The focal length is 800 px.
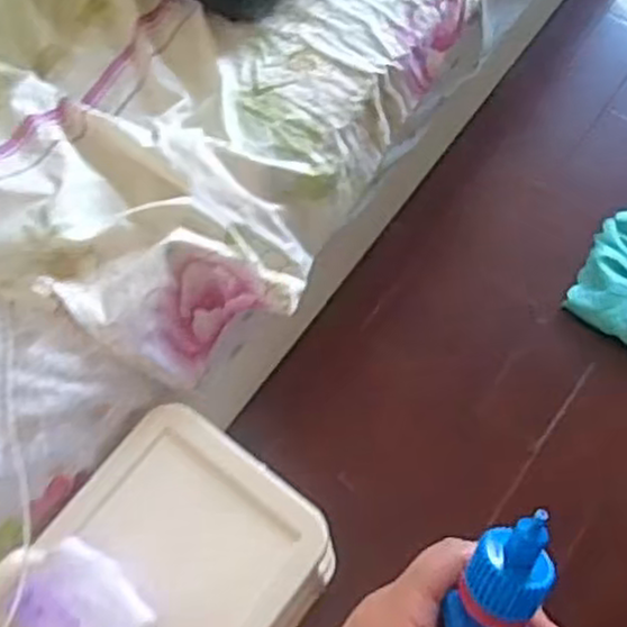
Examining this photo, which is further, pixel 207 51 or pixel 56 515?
pixel 207 51

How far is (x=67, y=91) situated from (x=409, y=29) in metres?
0.49

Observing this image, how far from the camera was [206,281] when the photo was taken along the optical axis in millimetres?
1010

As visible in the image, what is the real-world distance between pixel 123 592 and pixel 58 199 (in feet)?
1.52

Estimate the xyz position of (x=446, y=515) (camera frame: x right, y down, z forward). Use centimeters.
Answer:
(21.5, 32.0, 131.8)

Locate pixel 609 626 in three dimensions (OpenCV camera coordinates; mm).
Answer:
(445, 466, 1243)

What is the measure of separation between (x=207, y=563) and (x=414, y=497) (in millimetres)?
480

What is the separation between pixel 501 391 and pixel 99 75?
2.721ft

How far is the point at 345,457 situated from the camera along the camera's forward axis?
1351mm

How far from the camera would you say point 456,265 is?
1472 mm

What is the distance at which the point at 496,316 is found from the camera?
4.702 feet

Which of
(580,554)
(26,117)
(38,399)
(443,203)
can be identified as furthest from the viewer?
(443,203)

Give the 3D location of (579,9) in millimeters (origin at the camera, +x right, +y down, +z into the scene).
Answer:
(584, -668, 1693)

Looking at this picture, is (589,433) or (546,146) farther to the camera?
(546,146)

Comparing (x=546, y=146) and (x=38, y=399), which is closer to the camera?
(x=38, y=399)

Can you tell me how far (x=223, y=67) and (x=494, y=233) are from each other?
0.64 metres

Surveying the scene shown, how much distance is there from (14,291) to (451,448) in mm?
746

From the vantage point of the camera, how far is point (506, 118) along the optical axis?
5.217 feet

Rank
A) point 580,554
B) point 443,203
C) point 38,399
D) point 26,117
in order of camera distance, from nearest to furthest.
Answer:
1. point 38,399
2. point 26,117
3. point 580,554
4. point 443,203

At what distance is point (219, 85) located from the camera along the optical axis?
1063 mm

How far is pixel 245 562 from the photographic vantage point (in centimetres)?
94.6

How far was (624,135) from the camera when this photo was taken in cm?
159.6

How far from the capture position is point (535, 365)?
4.580 feet
